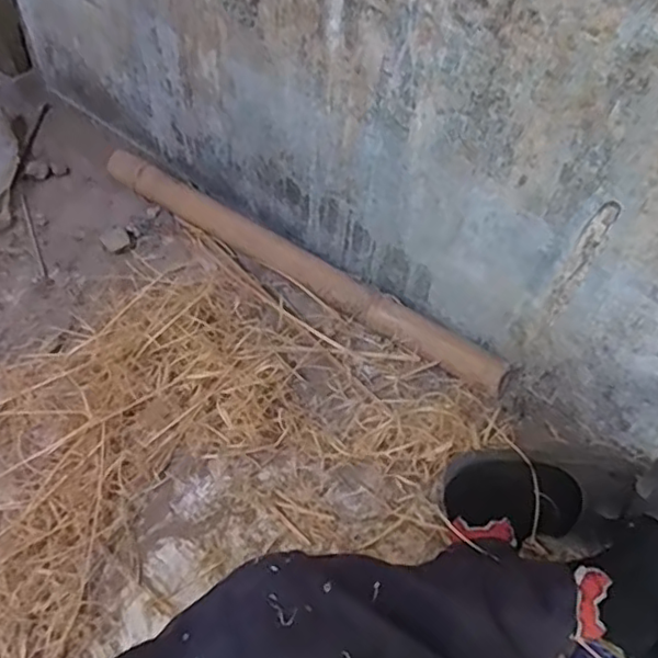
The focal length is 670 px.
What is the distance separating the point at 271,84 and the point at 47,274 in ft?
1.832

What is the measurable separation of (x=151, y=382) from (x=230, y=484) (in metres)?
0.206

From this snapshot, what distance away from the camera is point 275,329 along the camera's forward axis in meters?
1.130

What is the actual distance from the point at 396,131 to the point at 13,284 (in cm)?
77.5

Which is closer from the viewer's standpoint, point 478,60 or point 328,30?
point 478,60

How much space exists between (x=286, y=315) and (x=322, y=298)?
0.089 meters

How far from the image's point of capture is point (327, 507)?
3.219ft

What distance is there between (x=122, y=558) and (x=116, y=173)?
0.786 meters

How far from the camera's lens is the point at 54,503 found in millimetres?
933

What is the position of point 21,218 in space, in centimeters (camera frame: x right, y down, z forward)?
(-62.4, -22.4, 134.4)

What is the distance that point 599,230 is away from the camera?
2.764 ft

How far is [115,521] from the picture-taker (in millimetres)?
941

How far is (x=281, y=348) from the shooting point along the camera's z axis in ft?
3.649

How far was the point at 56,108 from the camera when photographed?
60.92 inches

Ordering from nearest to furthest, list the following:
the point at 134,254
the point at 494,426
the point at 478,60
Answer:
1. the point at 478,60
2. the point at 494,426
3. the point at 134,254

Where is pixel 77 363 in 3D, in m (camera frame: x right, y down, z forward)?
(-0.390, 0.053, 1.029)

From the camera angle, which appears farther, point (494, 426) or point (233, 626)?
point (494, 426)

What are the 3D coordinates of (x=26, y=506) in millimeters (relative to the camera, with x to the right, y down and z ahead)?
(-427, 250, 936)

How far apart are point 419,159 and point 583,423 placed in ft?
1.641

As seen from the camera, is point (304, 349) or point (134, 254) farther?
point (134, 254)

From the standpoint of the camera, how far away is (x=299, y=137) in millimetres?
1104

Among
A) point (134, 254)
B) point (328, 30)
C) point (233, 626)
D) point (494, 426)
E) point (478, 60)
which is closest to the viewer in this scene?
point (233, 626)

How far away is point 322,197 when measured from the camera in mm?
1163
